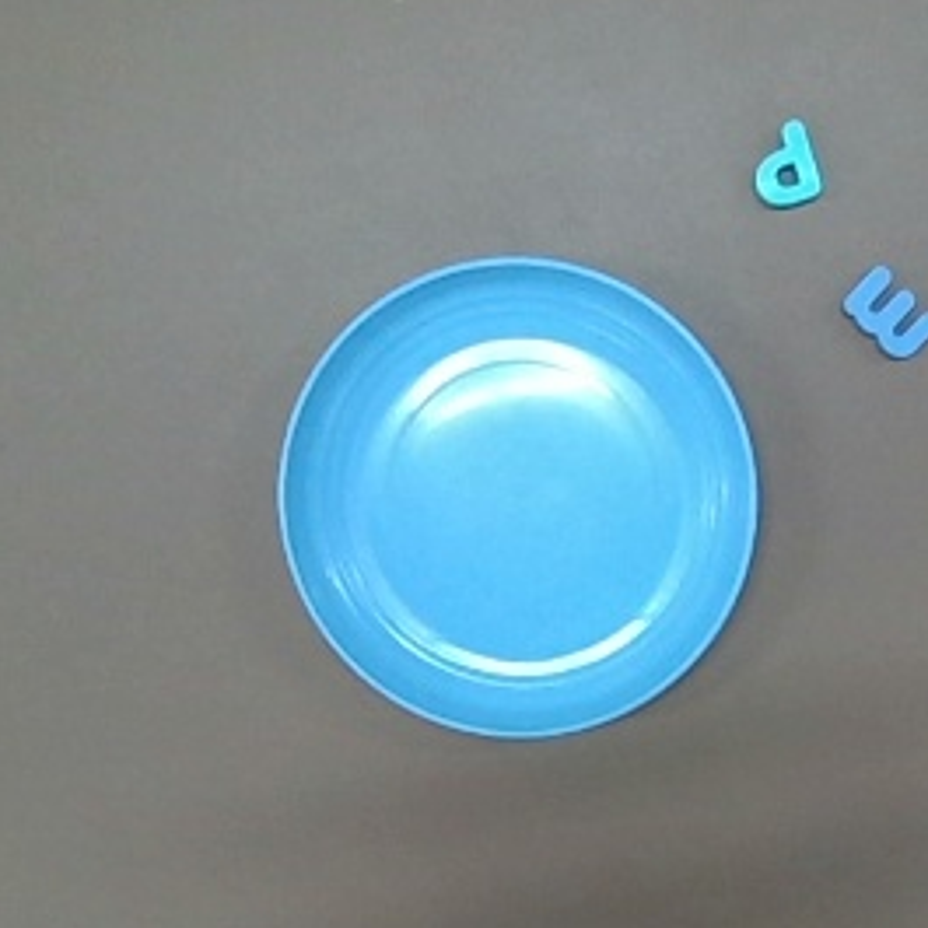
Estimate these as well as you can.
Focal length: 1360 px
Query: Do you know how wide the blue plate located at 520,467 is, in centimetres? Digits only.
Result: 19.7
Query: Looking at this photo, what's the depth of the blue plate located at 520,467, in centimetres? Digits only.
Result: 57.7
